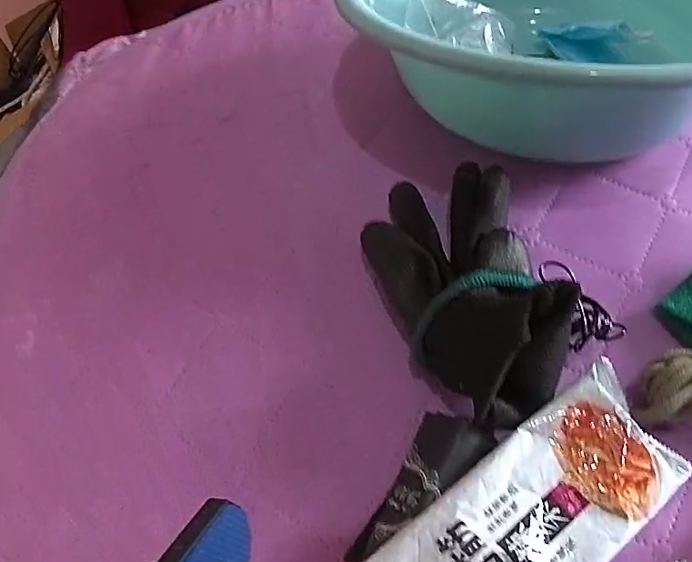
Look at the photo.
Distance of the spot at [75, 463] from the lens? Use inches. It's 10 inches away.
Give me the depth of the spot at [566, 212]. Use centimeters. It's about 28 centimeters away.
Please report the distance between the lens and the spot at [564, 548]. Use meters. About 0.17 meters.
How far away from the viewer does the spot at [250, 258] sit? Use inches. I'd say 12 inches.
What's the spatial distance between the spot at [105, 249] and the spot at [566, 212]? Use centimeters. Close to 28 centimeters.
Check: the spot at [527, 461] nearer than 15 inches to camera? Yes
